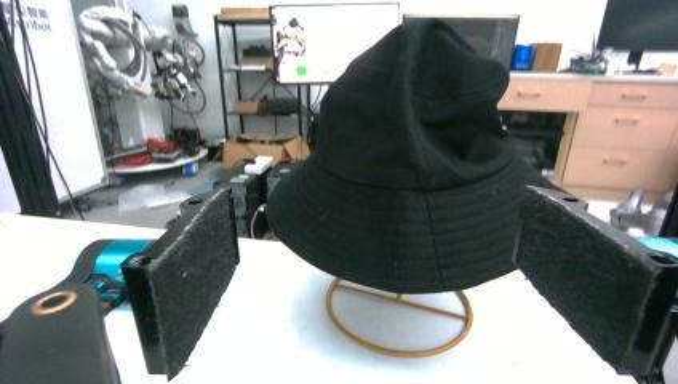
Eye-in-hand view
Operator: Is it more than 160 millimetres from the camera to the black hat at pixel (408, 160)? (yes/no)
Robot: Yes
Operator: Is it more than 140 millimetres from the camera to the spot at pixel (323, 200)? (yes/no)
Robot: Yes
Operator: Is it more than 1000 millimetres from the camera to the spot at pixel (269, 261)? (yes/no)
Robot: No
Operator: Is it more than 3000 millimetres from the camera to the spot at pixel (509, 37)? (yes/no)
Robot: No
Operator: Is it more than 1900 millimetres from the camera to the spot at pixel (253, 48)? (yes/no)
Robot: Yes
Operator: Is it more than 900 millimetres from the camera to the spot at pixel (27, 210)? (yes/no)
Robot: Yes
